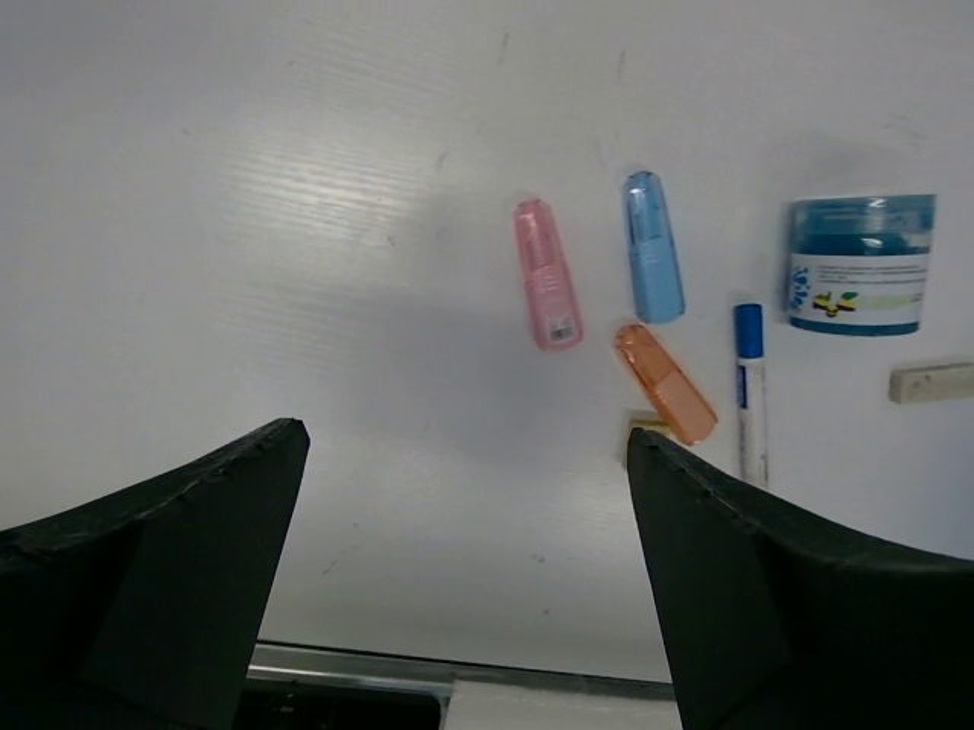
The approach depth from the fingertips to the pen at (749, 320) is about 16.4 cm.
